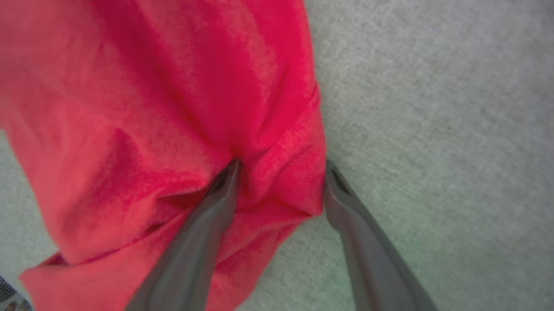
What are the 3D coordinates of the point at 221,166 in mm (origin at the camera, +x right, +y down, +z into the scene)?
(-25, 6, 97)

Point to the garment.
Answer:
(152, 108)

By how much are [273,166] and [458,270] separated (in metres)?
0.091

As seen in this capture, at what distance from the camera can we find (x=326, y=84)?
86 millimetres

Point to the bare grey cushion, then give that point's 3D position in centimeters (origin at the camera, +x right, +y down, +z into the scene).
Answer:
[432,129], at (6.2, -1.0, 8.3)

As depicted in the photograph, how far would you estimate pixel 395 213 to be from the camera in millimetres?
86

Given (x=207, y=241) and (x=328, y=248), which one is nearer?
(x=207, y=241)

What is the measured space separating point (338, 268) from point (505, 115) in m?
0.093

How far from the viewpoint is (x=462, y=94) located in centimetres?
8.1

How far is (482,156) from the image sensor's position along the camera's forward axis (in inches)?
3.22

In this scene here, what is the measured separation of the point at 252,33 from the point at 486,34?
9.5 cm

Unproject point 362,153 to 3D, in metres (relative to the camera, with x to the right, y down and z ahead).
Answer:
(0.035, 0.000, 0.086)

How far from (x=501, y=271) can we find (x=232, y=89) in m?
0.142

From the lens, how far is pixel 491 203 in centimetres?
8.3

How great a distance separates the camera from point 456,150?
83mm

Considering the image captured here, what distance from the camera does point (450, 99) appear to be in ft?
0.268

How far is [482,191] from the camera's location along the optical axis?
0.083 meters

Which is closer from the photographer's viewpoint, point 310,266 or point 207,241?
point 207,241
